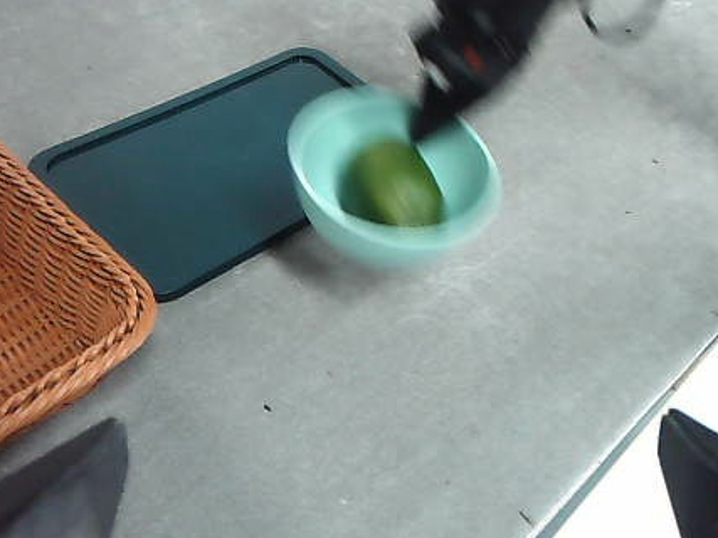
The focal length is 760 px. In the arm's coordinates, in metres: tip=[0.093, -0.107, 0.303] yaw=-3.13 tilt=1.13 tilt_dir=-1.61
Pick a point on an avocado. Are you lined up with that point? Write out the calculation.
Avocado: pixel (394, 184)
Going straight down, the gripper lands: below the picture
Gap right in the picture ≈ 0.019 m
Gap up in the picture ≈ 0.301 m
Picture right, in the arm's axes = (cos(yaw), sin(yaw)) = (cos(-3.13), sin(-3.13)) = (-1.000, -0.012)
Picture up, in the arm's axes = (-sin(yaw), cos(yaw)) = (0.012, -1.000)
Move = gap right · picture right + gap up · picture up = 0.019 · (-1.000, -0.012) + 0.301 · (0.012, -1.000) = (-0.015, -0.301) m
Goal = tip + move = (0.093, -0.107) + (-0.015, -0.301) = (0.078, -0.408) m
Length of the move = √((-0.015)² + (-0.301)²) = 0.301 m
Lined up (within 0.02 m)? 0.301 ≥ 0.02, so no
